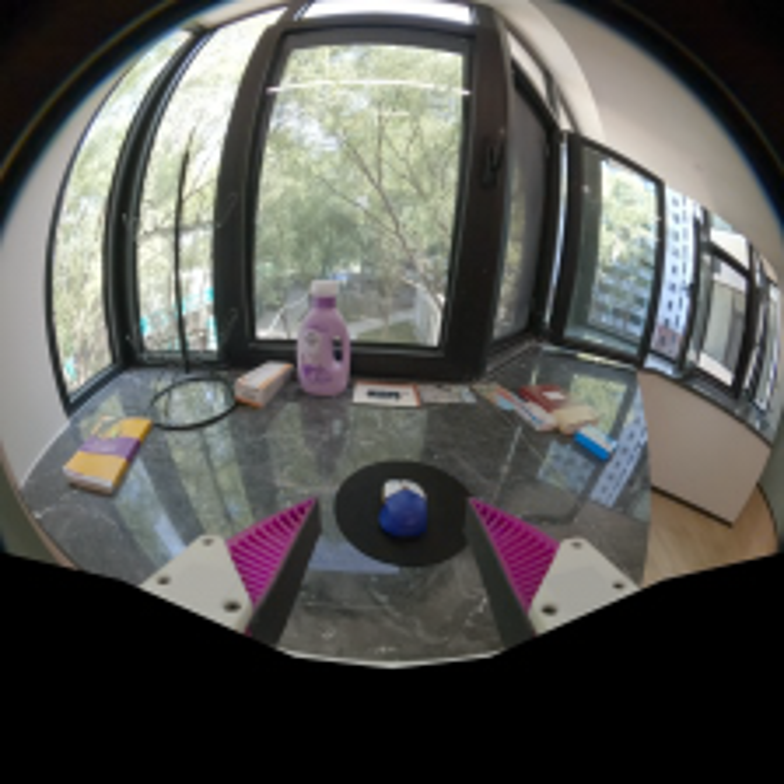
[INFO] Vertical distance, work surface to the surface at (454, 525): 0.0 cm
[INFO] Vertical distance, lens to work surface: 34.8 cm
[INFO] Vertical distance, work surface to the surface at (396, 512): 4.3 cm
